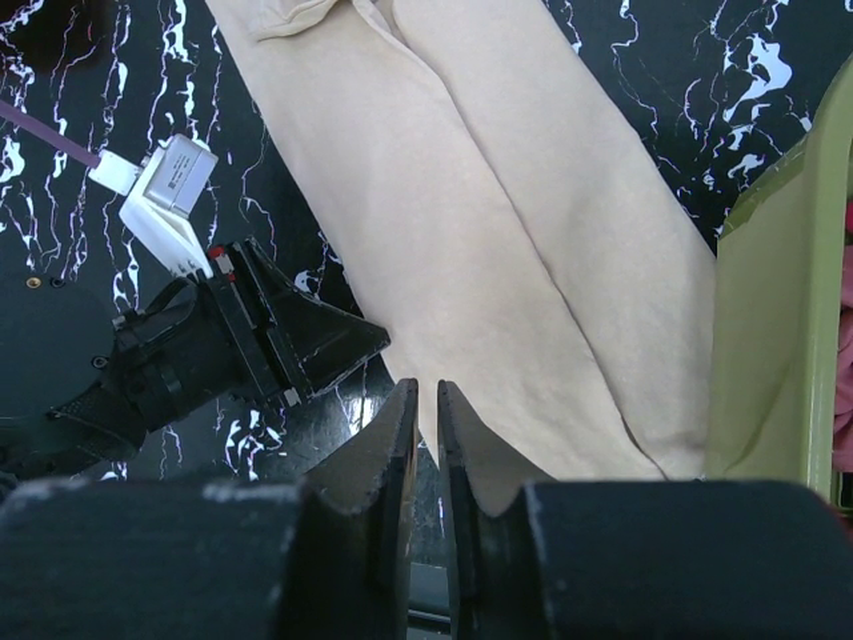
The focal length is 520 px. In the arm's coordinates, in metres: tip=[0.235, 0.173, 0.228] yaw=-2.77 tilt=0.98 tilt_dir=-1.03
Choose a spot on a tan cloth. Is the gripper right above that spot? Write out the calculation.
Tan cloth: pixel (501, 220)
Going straight down, the gripper lands at: (508, 382)
Gap right in the picture ≈ -0.002 m
Gap up in the picture ≈ 0.111 m
Picture right, in the arm's axes = (cos(yaw), sin(yaw)) = (cos(-2.77), sin(-2.77)) = (-0.932, -0.363)
Picture up, in the arm's axes = (-sin(yaw), cos(yaw)) = (0.363, -0.932)
Move = gap right · picture right + gap up · picture up = -0.002 · (-0.932, -0.363) + 0.111 · (0.363, -0.932) = (0.042, -0.103) m
Goal = tip + move = (0.235, 0.173) + (0.042, -0.103) = (0.277, 0.070) m
Distance to move = √(0.042² + (-0.103)²) = 0.111 m
Lined up (within 0.02 m)? 0.111 ≥ 0.02, so no
